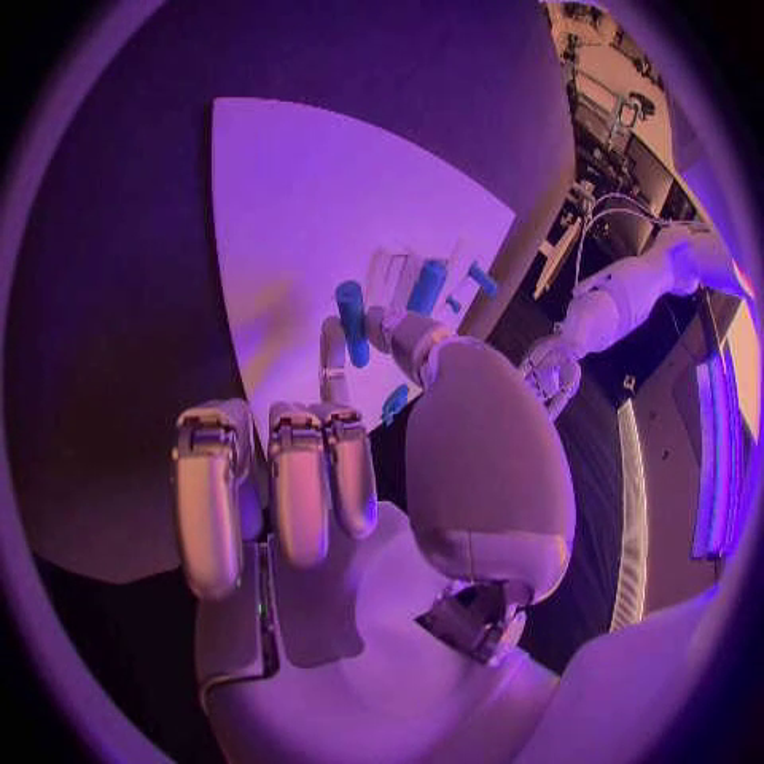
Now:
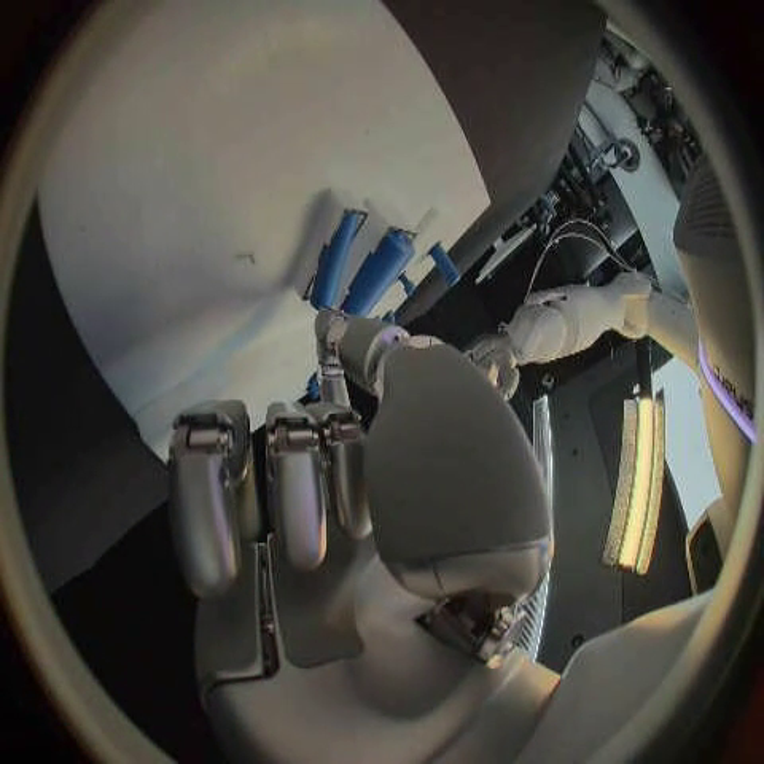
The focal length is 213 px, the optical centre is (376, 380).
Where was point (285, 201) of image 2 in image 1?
[352, 259]
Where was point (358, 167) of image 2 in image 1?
[394, 226]
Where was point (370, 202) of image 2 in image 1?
[408, 246]
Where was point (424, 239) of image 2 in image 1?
[461, 264]
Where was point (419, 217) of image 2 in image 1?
[451, 245]
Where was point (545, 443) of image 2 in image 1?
[633, 450]
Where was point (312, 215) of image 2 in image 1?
[370, 265]
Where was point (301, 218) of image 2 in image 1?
[363, 268]
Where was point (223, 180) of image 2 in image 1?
[315, 252]
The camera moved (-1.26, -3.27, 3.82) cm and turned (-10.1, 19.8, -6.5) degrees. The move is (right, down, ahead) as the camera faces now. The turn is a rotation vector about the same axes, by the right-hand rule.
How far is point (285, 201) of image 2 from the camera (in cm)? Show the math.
Match in image 1: (352, 259)
Lens distortion: too large to triangulate
Depth ~ 7.3 cm
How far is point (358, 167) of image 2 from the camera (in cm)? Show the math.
Match in image 1: (394, 226)
Lens distortion: too large to triangulate
Depth ~ 8.4 cm
